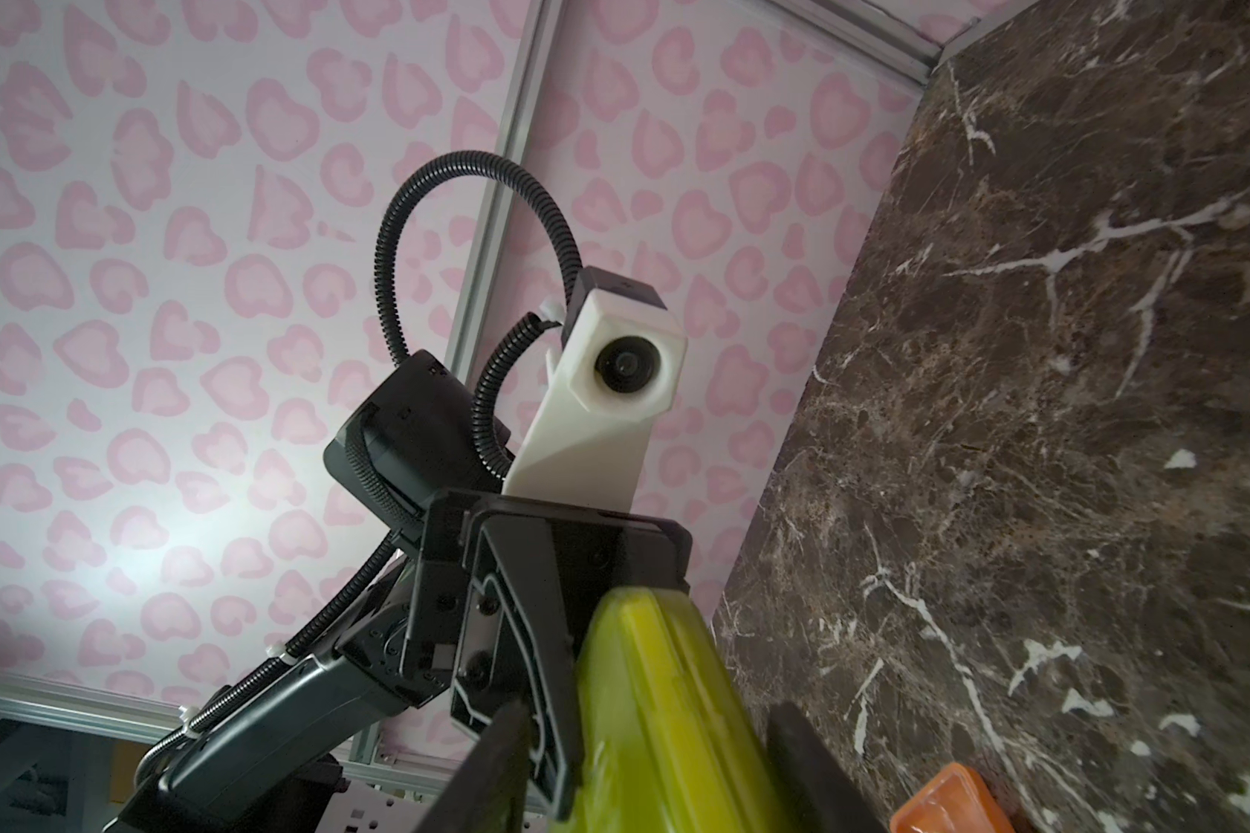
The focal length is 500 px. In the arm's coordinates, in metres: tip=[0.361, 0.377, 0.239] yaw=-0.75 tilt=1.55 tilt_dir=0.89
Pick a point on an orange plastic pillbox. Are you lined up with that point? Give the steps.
Orange plastic pillbox: pixel (952, 831)
Where the gripper would land, going straight down: (644, 730)
Error right in the picture ≈ -0.133 m (measured parallel to the ground, though from here the point appears right of the landing spot)
Error up in the picture ≈ 0.073 m (measured parallel to the ground, though from here the point appears below the landing spot)
Picture right, in the arm's axes = (cos(yaw), sin(yaw)) = (cos(-0.75), sin(-0.75)) = (0.732, -0.682)
Picture up, in the arm's axes = (-sin(yaw), cos(yaw)) = (0.682, 0.732)
Move = error right × picture right + error up × picture up = -0.133 × (0.732, -0.682) + 0.073 × (0.682, 0.732) = (-0.048, 0.144) m
New position = tip + move = (0.361, 0.377) + (-0.048, 0.144) = (0.313, 0.521) m
Distance to move = √((-0.048)² + 0.144²) = 0.152 m
Lined up (within 0.02 m)? 0.152 ≥ 0.02, so no
